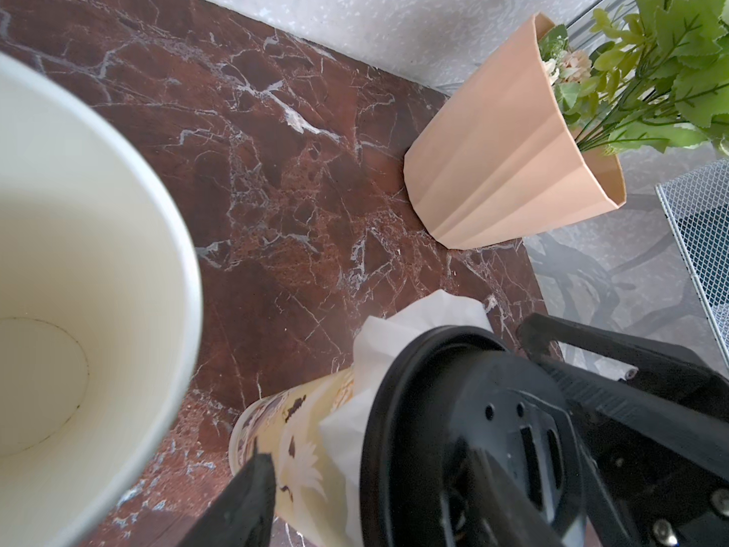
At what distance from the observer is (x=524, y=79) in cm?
28.7

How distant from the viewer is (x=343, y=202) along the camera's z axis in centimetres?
35.0

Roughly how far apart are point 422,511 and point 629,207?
664 millimetres

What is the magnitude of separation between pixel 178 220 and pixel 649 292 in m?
0.703

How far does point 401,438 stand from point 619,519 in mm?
96

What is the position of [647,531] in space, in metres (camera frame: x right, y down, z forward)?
(0.100, 0.085, 0.116)

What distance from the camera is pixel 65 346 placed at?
0.604ft

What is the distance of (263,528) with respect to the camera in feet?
0.280

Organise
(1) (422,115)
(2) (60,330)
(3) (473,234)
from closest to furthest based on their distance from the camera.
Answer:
(2) (60,330) → (3) (473,234) → (1) (422,115)

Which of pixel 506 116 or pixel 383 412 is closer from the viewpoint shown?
pixel 383 412

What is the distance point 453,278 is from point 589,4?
1.541 ft

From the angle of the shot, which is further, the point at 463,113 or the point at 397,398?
the point at 463,113

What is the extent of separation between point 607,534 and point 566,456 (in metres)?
0.037

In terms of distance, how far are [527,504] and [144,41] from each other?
0.349 meters

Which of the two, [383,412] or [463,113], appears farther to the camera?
[463,113]

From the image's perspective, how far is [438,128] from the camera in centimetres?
37.4

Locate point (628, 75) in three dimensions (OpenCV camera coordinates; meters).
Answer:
(0.241, -0.169, 0.308)

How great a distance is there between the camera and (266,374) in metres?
0.250

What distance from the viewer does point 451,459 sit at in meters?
0.084

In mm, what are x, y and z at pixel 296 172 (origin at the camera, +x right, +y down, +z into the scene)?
(-64, -90, 321)

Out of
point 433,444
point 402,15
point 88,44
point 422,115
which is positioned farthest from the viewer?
point 422,115

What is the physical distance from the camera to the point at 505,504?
0.070m

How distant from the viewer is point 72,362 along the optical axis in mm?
185
